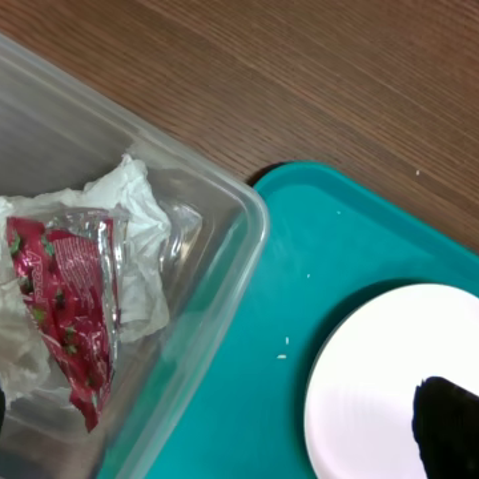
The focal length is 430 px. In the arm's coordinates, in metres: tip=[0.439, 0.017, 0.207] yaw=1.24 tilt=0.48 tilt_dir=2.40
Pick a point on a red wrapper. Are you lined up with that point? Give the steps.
Red wrapper: at (65, 248)
Where the gripper would land: (150, 288)
Offset right in the picture ≈ -0.048 m
Offset up in the picture ≈ 0.025 m
Picture right, in the arm's axes = (cos(yaw), sin(yaw)) = (cos(1.24), sin(1.24)) = (0.325, 0.946)
Picture up, in the arm's axes = (-sin(yaw), cos(yaw)) = (-0.946, 0.325)
Move = offset right × picture right + offset up × picture up = -0.048 × (0.325, 0.946) + 0.025 × (-0.946, 0.325) = (-0.039, -0.037) m
Target = tip + move = (0.439, 0.017) + (-0.039, -0.037) = (0.400, -0.020) m
Distance to move = √((-0.039)² + (-0.037)²) = 0.054 m
Lined up (within 0.02 m)? 0.054 ≥ 0.02, so no
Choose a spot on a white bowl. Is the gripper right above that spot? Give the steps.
White bowl: at (426, 331)
Where the gripper would land: (150, 288)
Offset right in the picture ≈ 0.217 m
Offset up in the picture ≈ -0.042 m
Picture right, in the arm's axes = (cos(yaw), sin(yaw)) = (cos(1.24), sin(1.24)) = (0.325, 0.946)
Picture up, in the arm's axes = (-sin(yaw), cos(yaw)) = (-0.946, 0.325)
Move = offset right × picture right + offset up × picture up = 0.217 × (0.325, 0.946) + (-0.042) × (-0.946, 0.325) = (0.110, 0.192) m
Target = tip + move = (0.439, 0.017) + (0.110, 0.192) = (0.549, 0.209) m
Distance to move = √(0.110² + 0.192²) = 0.221 m
Lined up (within 0.02 m)? 0.221 ≥ 0.02, so no
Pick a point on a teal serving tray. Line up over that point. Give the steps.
Teal serving tray: at (349, 248)
Where the gripper would land: (150, 288)
Offset right in the picture ≈ 0.153 m
Offset up in the picture ≈ 0.024 m
Picture right, in the arm's axes = (cos(yaw), sin(yaw)) = (cos(1.24), sin(1.24)) = (0.325, 0.946)
Picture up, in the arm's axes = (-sin(yaw), cos(yaw)) = (-0.946, 0.325)
Move = offset right × picture right + offset up × picture up = 0.153 × (0.325, 0.946) + 0.024 × (-0.946, 0.325) = (0.027, 0.153) m
Target = tip + move = (0.439, 0.017) + (0.027, 0.153) = (0.466, 0.170) m
Distance to move = √(0.027² + 0.153²) = 0.155 m
Already lined up (within 0.02 m)? 0.155 ≥ 0.02, so no
